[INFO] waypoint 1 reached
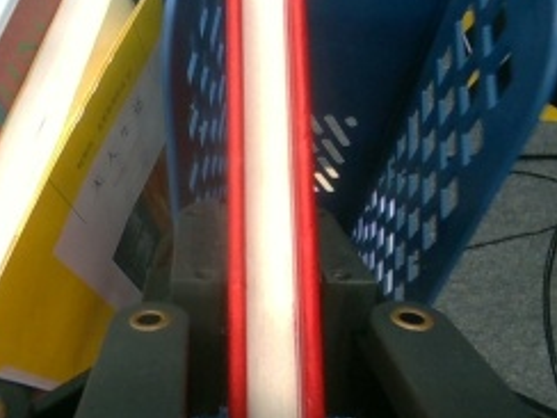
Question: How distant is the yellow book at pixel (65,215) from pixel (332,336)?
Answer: 4.4 inches.

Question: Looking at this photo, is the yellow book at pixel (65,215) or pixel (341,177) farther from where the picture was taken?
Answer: Pixel (341,177).

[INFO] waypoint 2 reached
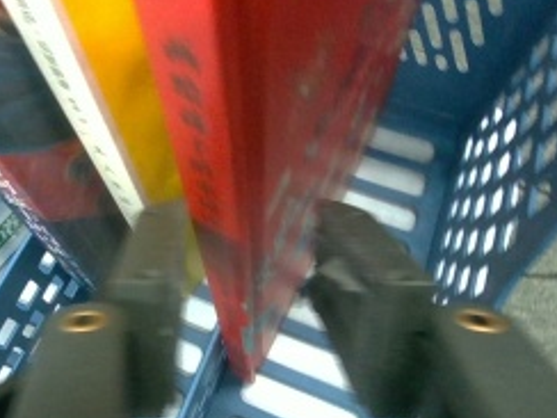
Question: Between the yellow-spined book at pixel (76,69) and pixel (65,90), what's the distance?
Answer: 0.4 inches.

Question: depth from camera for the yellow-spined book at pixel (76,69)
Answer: 4.3 inches.

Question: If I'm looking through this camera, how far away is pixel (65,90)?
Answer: 4.6 inches.

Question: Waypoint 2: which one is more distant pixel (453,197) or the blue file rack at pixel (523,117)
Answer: Pixel (453,197).

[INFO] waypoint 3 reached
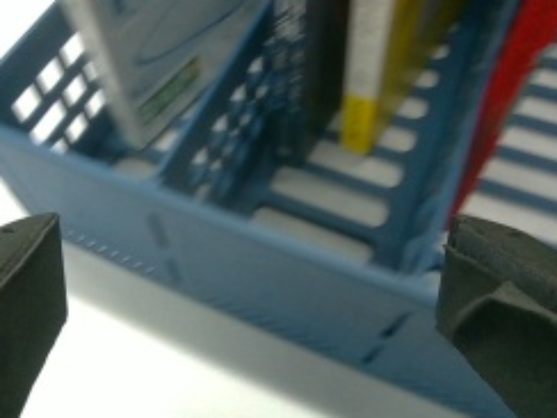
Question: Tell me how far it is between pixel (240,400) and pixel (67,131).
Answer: 5.8 inches.

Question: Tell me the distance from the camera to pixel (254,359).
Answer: 8.4 inches.

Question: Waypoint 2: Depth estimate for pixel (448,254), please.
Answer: 9.8 inches.

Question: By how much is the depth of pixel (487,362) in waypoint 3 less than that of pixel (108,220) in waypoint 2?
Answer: 3.9 inches.

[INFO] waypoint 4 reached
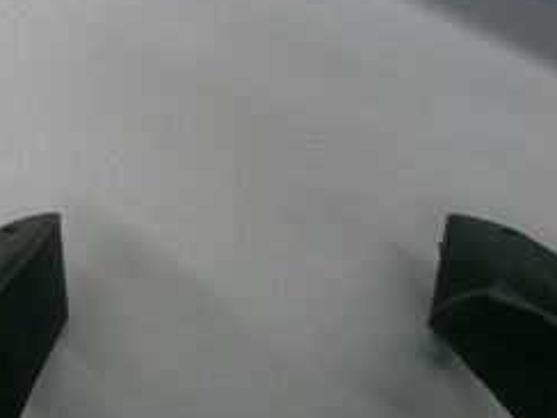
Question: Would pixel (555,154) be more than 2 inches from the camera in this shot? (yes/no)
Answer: Yes.

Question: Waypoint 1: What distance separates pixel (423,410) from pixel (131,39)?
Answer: 6.2 inches.

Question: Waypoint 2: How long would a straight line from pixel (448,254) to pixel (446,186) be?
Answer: 2.6 inches.

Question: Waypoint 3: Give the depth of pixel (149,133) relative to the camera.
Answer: 10.2 inches.

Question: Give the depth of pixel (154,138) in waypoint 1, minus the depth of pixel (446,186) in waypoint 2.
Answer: -3.5 inches.

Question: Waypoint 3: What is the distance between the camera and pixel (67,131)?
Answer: 9.0 inches.

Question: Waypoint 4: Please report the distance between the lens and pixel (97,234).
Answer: 4.3 inches.

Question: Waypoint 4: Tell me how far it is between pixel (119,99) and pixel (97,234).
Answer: 1.4 inches.

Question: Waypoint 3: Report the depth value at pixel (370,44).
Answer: 7.9 inches.

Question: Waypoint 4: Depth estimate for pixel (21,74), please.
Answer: 4.7 inches.

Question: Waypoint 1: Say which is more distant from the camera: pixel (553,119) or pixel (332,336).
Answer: Pixel (553,119).

